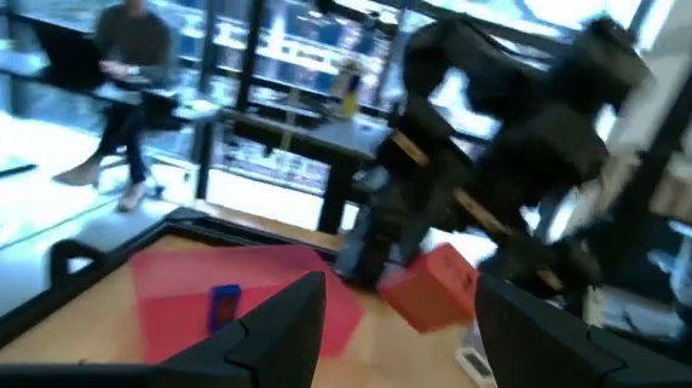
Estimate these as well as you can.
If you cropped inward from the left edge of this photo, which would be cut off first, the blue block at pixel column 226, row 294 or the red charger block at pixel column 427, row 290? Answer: the blue block
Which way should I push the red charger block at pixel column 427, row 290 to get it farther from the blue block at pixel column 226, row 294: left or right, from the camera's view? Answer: right
